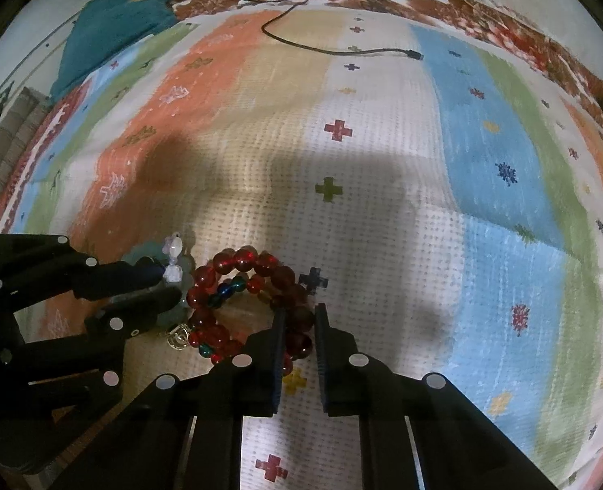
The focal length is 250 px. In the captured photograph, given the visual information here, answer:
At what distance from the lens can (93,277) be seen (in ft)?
0.308

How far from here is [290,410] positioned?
0.109 m

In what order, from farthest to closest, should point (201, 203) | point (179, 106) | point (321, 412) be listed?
point (179, 106), point (201, 203), point (321, 412)

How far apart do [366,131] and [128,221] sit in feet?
0.635

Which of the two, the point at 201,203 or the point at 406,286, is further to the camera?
the point at 201,203

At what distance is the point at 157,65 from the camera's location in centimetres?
25.6

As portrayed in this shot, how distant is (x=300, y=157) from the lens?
160mm

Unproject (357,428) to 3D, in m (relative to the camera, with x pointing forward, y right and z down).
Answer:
(0.101, 0.029, 0.094)

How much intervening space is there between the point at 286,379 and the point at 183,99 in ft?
0.876

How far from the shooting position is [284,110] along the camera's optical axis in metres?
0.182

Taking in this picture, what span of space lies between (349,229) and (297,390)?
9.3 centimetres

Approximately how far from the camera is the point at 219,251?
0.479ft

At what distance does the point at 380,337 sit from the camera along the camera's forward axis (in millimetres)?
118

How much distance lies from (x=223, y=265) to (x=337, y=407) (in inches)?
3.86

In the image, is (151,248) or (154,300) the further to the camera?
(151,248)

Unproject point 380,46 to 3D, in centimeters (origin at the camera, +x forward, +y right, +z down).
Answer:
(22.1, 9.5, -24.5)

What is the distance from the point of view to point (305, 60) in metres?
0.212
